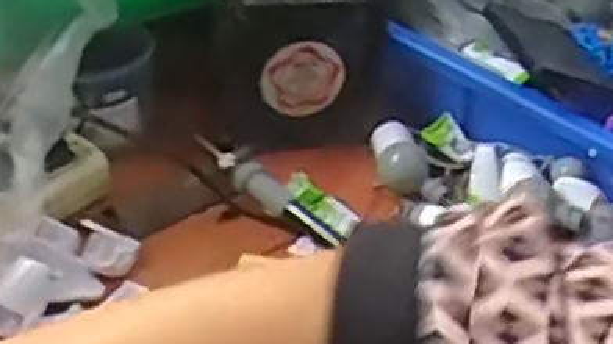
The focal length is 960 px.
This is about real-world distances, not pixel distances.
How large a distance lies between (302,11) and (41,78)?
0.555ft

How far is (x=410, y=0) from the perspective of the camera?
0.764 metres

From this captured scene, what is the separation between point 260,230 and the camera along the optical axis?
0.622 meters

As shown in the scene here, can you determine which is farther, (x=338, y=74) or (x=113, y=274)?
(x=338, y=74)

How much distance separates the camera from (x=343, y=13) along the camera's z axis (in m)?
0.638

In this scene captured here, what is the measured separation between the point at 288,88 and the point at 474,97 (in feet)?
0.443

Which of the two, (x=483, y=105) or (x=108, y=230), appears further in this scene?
(x=483, y=105)

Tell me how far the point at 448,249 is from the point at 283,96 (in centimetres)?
40.1

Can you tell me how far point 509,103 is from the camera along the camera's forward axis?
2.206 ft

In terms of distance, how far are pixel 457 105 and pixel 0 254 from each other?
33.1cm

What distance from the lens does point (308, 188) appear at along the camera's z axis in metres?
0.655

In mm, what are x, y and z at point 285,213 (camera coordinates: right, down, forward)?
(-13, 27, 622)

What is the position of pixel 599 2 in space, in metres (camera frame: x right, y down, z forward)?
(0.244, -0.141, 0.778)

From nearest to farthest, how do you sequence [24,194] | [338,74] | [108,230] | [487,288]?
1. [487,288]
2. [24,194]
3. [108,230]
4. [338,74]

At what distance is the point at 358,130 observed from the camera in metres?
0.734

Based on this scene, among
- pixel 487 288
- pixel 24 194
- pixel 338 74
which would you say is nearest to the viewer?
pixel 487 288

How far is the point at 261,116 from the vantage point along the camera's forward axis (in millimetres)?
702

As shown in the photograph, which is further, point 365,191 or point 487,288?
point 365,191

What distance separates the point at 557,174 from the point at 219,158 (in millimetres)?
234

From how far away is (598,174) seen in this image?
0.644 m

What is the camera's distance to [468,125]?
71.6cm

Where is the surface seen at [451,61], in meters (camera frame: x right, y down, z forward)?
(0.104, -0.080, 0.685)

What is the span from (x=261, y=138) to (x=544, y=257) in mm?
461
